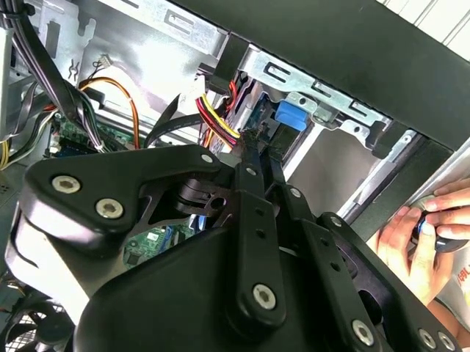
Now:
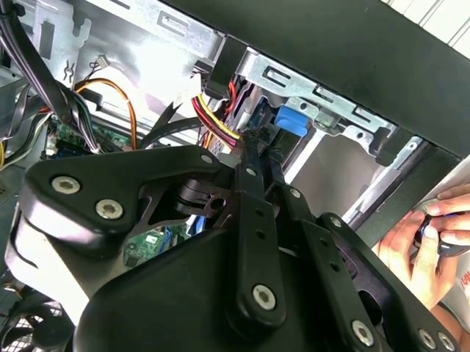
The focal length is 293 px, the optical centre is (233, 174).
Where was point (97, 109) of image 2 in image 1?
[100, 108]
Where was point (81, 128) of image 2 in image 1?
[86, 125]
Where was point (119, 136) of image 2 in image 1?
[121, 134]
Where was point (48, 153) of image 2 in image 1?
[51, 151]
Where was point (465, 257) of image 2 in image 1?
[462, 252]
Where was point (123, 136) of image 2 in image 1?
[125, 134]
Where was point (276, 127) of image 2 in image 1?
[276, 121]
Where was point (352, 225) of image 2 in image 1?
[349, 217]
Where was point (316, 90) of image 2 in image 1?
[314, 85]
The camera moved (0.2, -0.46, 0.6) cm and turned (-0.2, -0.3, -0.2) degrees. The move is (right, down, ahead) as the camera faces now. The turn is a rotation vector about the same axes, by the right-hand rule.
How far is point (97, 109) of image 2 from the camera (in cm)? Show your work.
Same point in image 1: (100, 108)
Lens distortion: small
Corrected for the turn = (100, 108) rotated by (0.2, 0.3, 0.2) degrees = (102, 107)
Parallax in x = 102 - 97 = 5 px, too small to triangulate
Depth by eye ≈ 29.7 cm
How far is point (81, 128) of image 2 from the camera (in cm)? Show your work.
Same point in image 1: (86, 125)
Lens distortion: small
Corrected for the turn = (86, 125) rotated by (0.2, 0.3, 0.2) degrees = (88, 124)
Parallax in x = 88 - 81 = 7 px, too small to triangulate
Depth by eye ≈ 22.3 cm
